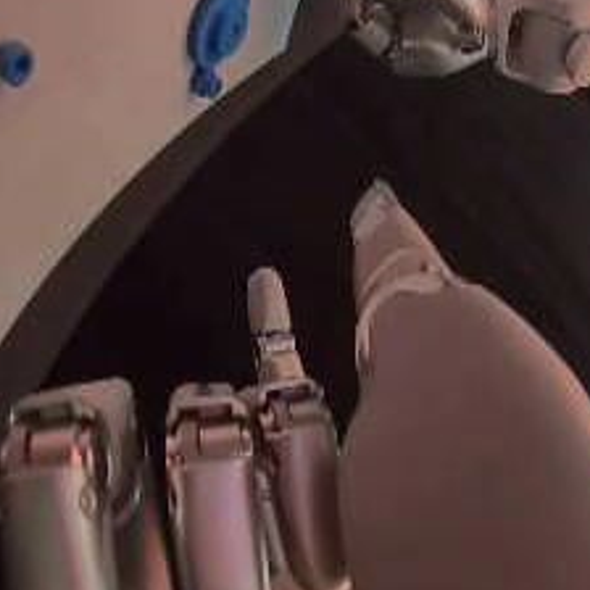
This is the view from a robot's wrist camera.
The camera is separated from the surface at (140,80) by 21.5 centimeters.
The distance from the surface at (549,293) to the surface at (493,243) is 24.8 centimeters.
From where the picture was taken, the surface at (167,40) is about 21.5 centimeters away.
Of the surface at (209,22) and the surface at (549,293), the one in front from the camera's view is the surface at (209,22).
